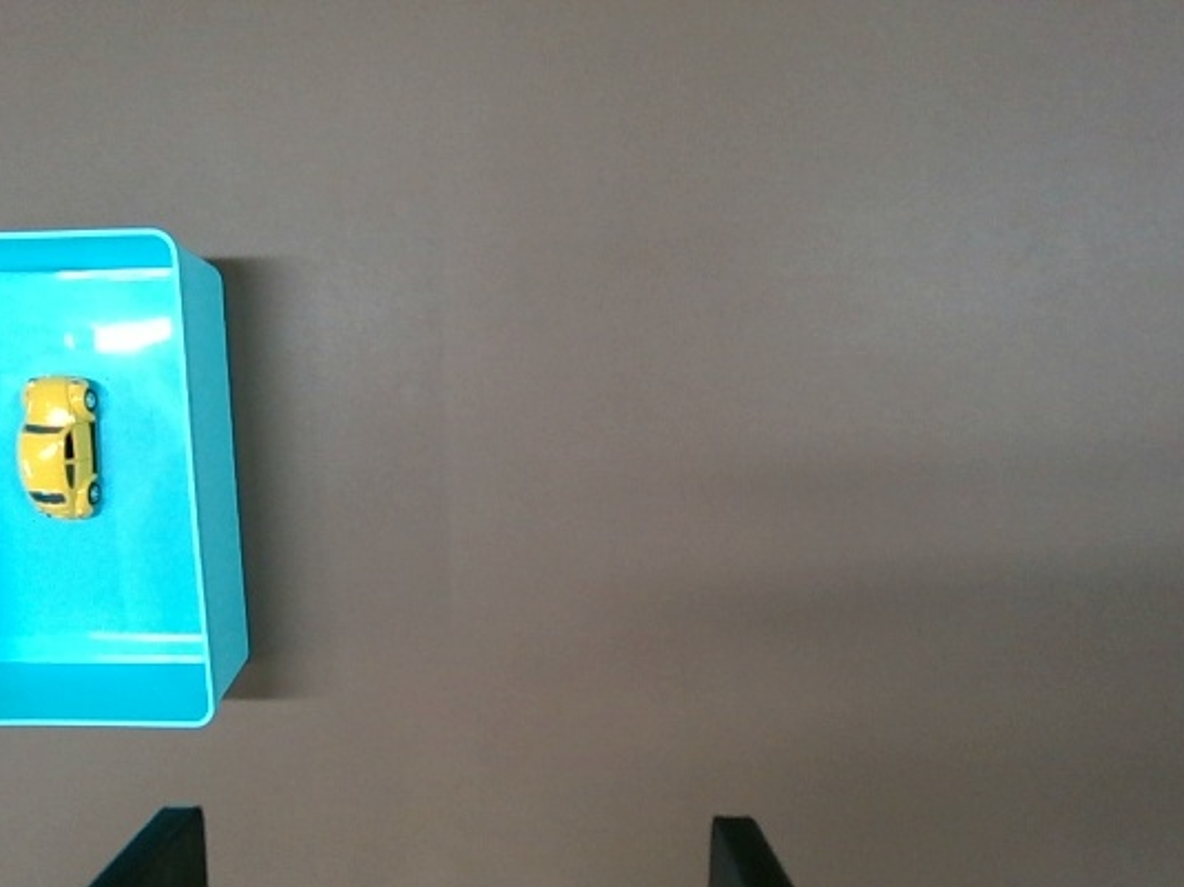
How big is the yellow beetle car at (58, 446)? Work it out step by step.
True size ≈ 10.1 cm
Edges: (55, 376), (61, 515)
Apparent size = sqrt((61 - 55)^2 + (515 - 376)^2) = 139 px
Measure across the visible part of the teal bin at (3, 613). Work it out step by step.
True size ≈ 32.4 cm
Edges: (6, 236), (42, 721)
Apparent size = sqrt((42 - 6)^2 + (721 - 236)^2) = 486 px
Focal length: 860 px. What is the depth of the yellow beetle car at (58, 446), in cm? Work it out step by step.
Distance from the camera = focal length * true size / apparent size = 860 * 10.1 / 139 = 62.5 cm
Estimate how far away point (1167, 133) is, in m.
0.58
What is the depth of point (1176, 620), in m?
0.65
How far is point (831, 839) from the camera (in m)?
0.69
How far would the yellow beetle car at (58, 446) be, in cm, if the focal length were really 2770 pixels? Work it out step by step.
Distance from the camera = focal length * true size / apparent size = 2770 * 10.1 / 139 = 201.3 cm
